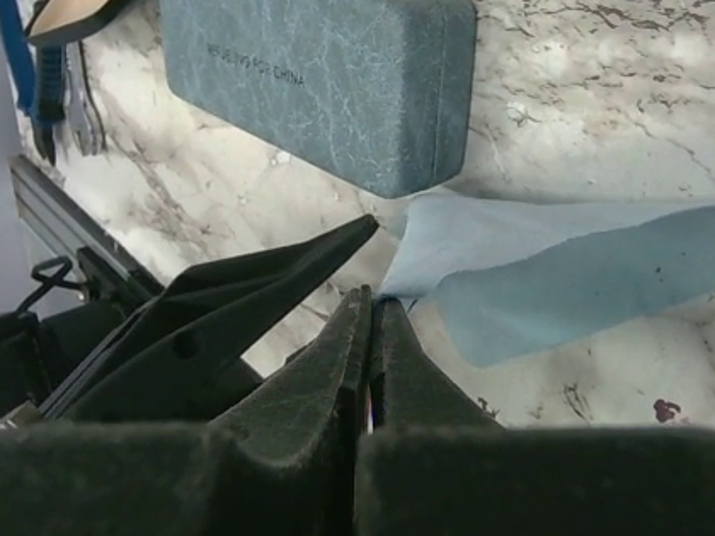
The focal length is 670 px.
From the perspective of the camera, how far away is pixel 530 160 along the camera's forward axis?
21.4 cm

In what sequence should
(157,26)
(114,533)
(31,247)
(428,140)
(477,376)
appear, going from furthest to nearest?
(31,247)
(157,26)
(477,376)
(428,140)
(114,533)

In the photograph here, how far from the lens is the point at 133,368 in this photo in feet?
0.63

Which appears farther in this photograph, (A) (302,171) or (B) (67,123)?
(B) (67,123)

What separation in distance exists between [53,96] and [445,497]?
0.58 m

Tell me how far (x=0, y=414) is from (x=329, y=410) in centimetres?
45.5

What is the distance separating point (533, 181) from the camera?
8.47 inches

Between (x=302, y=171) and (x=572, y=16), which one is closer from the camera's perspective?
(x=572, y=16)

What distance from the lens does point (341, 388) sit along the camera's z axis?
0.09 m

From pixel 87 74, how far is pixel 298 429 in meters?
0.48

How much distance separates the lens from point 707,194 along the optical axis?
0.17 meters

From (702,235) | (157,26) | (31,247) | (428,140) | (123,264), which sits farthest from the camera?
(31,247)

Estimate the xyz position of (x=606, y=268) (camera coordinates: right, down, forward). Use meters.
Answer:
(0.077, 0.000, 0.202)

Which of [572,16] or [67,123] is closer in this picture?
[572,16]

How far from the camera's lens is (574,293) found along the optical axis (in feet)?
0.70

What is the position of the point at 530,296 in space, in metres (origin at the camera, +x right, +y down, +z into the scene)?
(0.060, 0.010, 0.230)

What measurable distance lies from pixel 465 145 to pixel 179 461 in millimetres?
210

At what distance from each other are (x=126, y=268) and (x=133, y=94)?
0.17m

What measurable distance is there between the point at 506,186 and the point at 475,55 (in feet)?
0.15

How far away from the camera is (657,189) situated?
182 mm

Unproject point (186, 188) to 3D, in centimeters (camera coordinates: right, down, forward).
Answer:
(-10.5, -5.0, 42.0)

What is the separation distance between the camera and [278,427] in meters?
0.08

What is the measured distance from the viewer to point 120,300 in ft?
1.80
